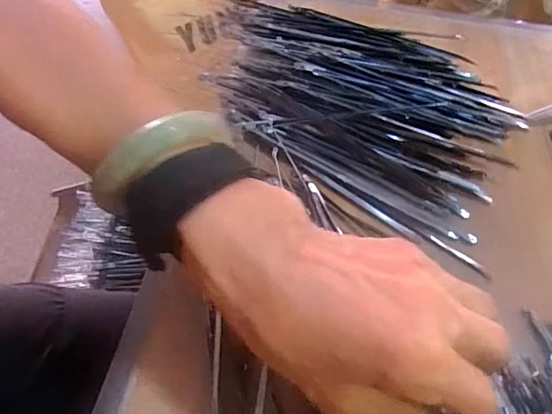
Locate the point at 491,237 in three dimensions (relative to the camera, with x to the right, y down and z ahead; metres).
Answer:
(0.159, 0.023, 0.351)

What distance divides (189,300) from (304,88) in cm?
20.3

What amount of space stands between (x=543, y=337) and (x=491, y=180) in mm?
132

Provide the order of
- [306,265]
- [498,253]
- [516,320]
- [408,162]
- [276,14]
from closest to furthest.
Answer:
[306,265] → [516,320] → [498,253] → [408,162] → [276,14]

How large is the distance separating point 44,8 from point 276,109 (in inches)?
7.92

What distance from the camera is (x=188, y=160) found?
22.7 cm

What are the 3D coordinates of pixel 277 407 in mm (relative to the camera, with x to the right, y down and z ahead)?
(2, 109, 282)

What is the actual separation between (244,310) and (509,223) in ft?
0.80

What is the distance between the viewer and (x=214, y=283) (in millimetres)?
213

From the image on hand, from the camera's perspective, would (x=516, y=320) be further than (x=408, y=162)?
No

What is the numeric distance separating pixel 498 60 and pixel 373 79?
0.473ft

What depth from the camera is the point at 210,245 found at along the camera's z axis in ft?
0.69

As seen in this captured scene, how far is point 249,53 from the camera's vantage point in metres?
0.46

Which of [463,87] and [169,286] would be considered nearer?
[169,286]

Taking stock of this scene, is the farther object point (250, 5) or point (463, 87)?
point (250, 5)

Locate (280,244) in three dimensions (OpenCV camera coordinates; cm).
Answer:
(0.2, 1.6, 21.5)

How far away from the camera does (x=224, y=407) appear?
285 mm

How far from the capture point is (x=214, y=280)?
0.21 metres

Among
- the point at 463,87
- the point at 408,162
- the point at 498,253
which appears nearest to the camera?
the point at 498,253

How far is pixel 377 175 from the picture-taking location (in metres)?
0.38

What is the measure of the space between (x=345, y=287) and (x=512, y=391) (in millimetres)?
146

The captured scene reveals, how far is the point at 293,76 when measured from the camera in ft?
1.40

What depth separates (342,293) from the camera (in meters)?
0.20
